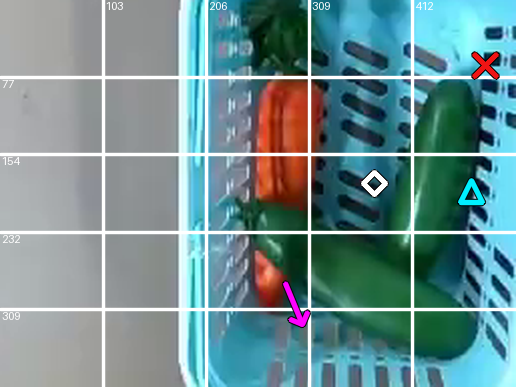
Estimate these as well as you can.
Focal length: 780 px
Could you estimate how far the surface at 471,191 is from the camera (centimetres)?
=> 52.6 centimetres
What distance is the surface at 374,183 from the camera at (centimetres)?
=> 55.6 centimetres
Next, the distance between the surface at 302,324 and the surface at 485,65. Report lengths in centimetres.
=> 21.9 centimetres
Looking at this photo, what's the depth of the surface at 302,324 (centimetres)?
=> 55.1 centimetres
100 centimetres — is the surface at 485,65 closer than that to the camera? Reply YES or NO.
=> YES
